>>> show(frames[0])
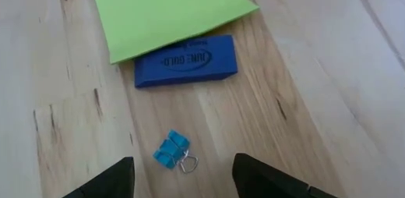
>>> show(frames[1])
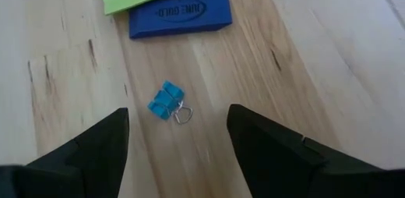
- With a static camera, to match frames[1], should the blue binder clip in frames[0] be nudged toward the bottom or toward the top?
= toward the top
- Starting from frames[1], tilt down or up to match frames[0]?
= up
